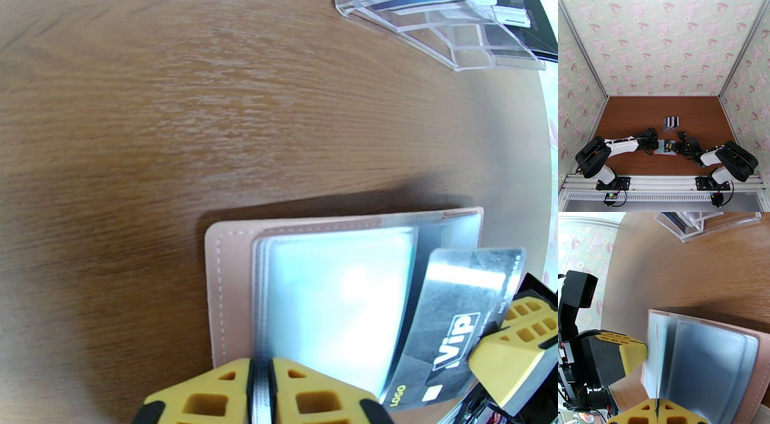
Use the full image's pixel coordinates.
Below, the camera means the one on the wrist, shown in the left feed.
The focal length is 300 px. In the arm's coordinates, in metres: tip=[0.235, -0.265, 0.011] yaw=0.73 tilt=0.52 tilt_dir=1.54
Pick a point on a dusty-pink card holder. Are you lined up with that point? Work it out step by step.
Dusty-pink card holder: at (229, 279)
Going straight down, the gripper lands at: (268, 357)
Error right in the image ≈ -0.015 m
Error up in the image ≈ 0.033 m
Image right, in the arm's axes = (cos(yaw), sin(yaw)) = (cos(0.73), sin(0.73)) = (0.745, 0.667)
Image up, in the arm's axes = (-sin(yaw), cos(yaw)) = (-0.667, 0.745)
Move = error right × image right + error up × image up = -0.015 × (0.745, 0.667) + 0.033 × (-0.667, 0.745) = (-0.033, 0.015) m
Target = tip + move = (0.235, -0.265) + (-0.033, 0.015) = (0.202, -0.250) m
Length of the move = √((-0.033)² + 0.015²) = 0.036 m
Lined up (within 0.02 m)? 0.036 ≥ 0.02, so no
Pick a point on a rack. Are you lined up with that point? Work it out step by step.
Rack: at (454, 34)
Going straight down, the gripper lands at: (268, 357)
Error right in the image ≈ 0.123 m
Error up in the image ≈ 0.158 m
Image right, in the arm's axes = (cos(yaw), sin(yaw)) = (cos(0.73), sin(0.73)) = (0.745, 0.667)
Image up, in the arm's axes = (-sin(yaw), cos(yaw)) = (-0.667, 0.745)
Move = error right × image right + error up × image up = 0.123 × (0.745, 0.667) + 0.158 × (-0.667, 0.745) = (-0.014, 0.200) m
Target = tip + move = (0.235, -0.265) + (-0.014, 0.200) = (0.221, -0.065) m
Length of the move = √((-0.014)² + 0.200²) = 0.200 m
Lined up (within 0.02 m)? 0.200 ≥ 0.02, so no
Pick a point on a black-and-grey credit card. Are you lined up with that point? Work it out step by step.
Black-and-grey credit card: at (457, 314)
Going straight down, the gripper lands at: (268, 357)
Error right in the image ≈ 0.068 m
Error up in the image ≈ 0.012 m
Image right, in the arm's axes = (cos(yaw), sin(yaw)) = (cos(0.73), sin(0.73)) = (0.745, 0.667)
Image up, in the arm's axes = (-sin(yaw), cos(yaw)) = (-0.667, 0.745)
Move = error right × image right + error up × image up = 0.068 × (0.745, 0.667) + 0.012 × (-0.667, 0.745) = (0.043, 0.054) m
Target = tip + move = (0.235, -0.265) + (0.043, 0.054) = (0.278, -0.211) m
Length of the move = √(0.043² + 0.054²) = 0.069 m
Lined up (within 0.02 m)? 0.069 ≥ 0.02, so no
